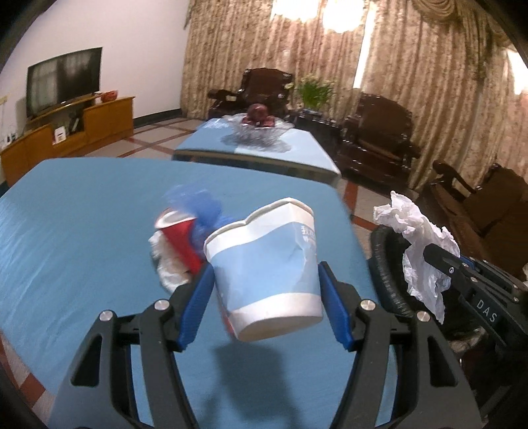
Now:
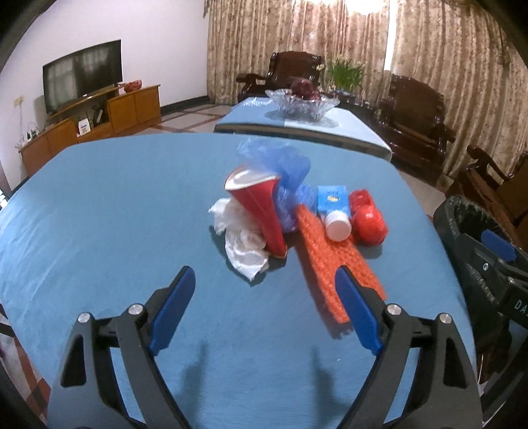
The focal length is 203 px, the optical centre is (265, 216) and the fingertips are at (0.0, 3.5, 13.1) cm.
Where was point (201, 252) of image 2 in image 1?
[144, 270]
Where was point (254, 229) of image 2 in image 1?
[178, 257]
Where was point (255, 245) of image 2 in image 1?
[178, 269]
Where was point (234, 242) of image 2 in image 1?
[164, 266]
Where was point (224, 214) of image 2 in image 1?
[158, 244]
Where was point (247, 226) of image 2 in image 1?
[172, 255]
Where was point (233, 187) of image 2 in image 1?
[160, 226]
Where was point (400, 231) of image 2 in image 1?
[326, 250]
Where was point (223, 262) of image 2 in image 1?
[157, 280]
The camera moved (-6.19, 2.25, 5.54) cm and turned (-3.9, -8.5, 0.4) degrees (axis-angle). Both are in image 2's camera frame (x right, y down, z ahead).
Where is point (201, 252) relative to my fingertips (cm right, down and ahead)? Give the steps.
Same point in image 1: (144, 270)
Lens distortion: too large to triangulate
Depth ≈ 20.9 cm
Right of the camera ≈ -6.9 cm
Down from the camera ≈ 3.8 cm
Offset = (right, down, depth) − fingertips = (-6.9, 3.8, 20.9) − (0.0, 3.5, 13.1) = (-6.9, 0.3, 7.8) cm
Between the fingers? no
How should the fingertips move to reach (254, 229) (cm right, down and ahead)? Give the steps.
Same point in image 1: (178, 257)
Lens distortion: too large to triangulate
Depth ≈ 19.0 cm
Right of the camera = (x − centre x) × depth ÷ focal length = (254 − 265) × 19.0 ÷ 203 = -1.0 cm
Down from the camera = (y − centre y) × depth ÷ focal length = (229 − 216) × 19.0 ÷ 203 = 1.2 cm
Offset = (right, down, depth) − fingertips = (-1.0, 1.2, 19.0) − (0.0, 3.5, 13.1) = (-1.0, -2.3, 5.9) cm
Between the fingers? no
